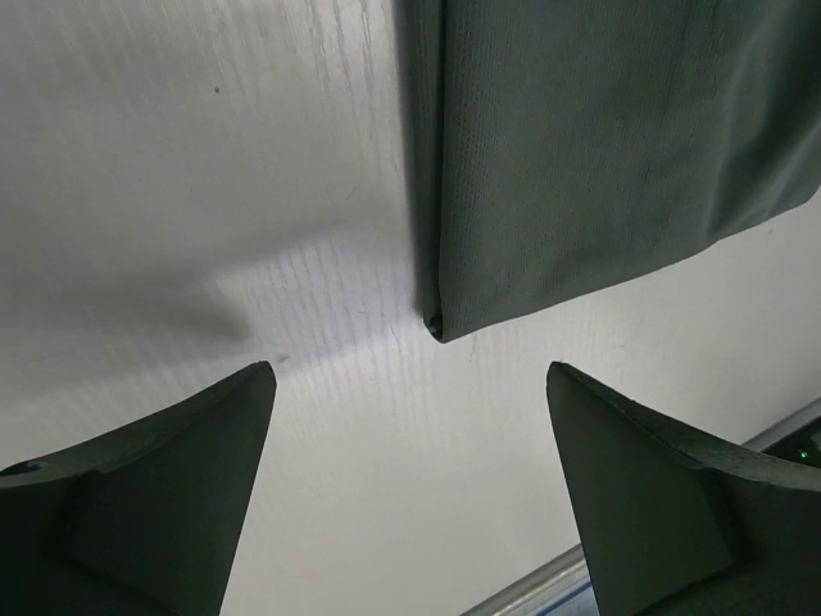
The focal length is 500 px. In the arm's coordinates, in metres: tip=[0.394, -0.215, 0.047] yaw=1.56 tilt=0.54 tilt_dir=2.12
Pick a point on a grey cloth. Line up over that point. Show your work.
Grey cloth: at (597, 140)
Going straight down, the gripper lands at: (359, 332)
Offset right in the picture: about 0.079 m
Offset up in the picture: about 0.058 m
Picture right, in the arm's axes = (cos(yaw), sin(yaw)) = (cos(1.56), sin(1.56)) = (0.011, 1.000)
Picture up, in the arm's axes = (-sin(yaw), cos(yaw)) = (-1.000, 0.011)
Move = offset right * picture right + offset up * picture up = 0.079 * (0.011, 1.000) + 0.058 * (-1.000, 0.011) = (-0.057, 0.080) m
Target = tip + move = (0.394, -0.215) + (-0.057, 0.080) = (0.337, -0.135) m
Distance to move = sqrt((-0.057)^2 + 0.080^2) = 0.098 m
Lined up already (within 0.02 m)? 0.098 >= 0.02, so no
